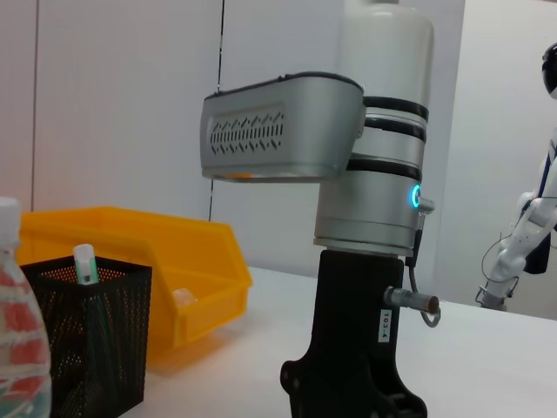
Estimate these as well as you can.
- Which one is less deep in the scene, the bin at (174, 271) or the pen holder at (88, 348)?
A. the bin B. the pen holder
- B.
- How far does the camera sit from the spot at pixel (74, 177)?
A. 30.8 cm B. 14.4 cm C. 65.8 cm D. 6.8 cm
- C.
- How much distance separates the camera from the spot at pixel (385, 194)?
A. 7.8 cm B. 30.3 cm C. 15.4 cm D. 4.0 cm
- B.
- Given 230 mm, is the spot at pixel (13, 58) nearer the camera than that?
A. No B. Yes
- A.
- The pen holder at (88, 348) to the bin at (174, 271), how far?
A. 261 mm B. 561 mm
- A.
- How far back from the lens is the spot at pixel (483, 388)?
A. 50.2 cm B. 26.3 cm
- A.
